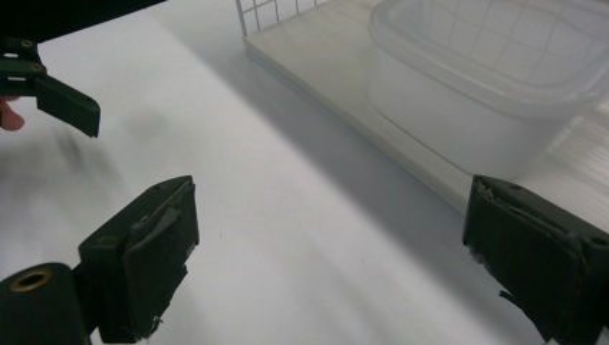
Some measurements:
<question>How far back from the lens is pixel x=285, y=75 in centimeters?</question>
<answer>approximately 27.2 cm</answer>
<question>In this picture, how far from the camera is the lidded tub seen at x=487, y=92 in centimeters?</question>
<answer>approximately 14.3 cm</answer>
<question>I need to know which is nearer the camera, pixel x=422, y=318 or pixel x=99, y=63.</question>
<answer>pixel x=422, y=318</answer>
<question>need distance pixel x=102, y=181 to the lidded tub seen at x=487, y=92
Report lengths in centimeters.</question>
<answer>approximately 24.8 cm</answer>
